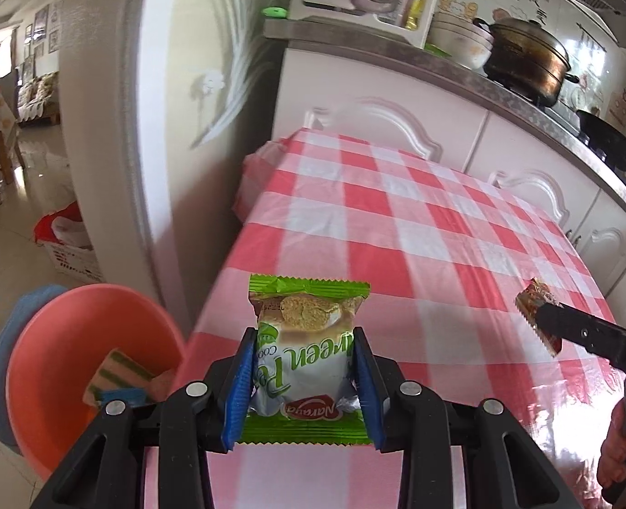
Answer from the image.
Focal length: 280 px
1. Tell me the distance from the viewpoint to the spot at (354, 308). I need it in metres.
0.123 metres, roughly.
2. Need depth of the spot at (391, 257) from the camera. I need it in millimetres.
It's about 244 millimetres away.
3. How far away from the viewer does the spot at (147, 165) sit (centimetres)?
Close to 26.6 centimetres.
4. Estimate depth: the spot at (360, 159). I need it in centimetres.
Approximately 40.2 centimetres.
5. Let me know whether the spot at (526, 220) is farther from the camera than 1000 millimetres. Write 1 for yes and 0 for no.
0
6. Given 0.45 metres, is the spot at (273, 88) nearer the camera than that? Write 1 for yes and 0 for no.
0
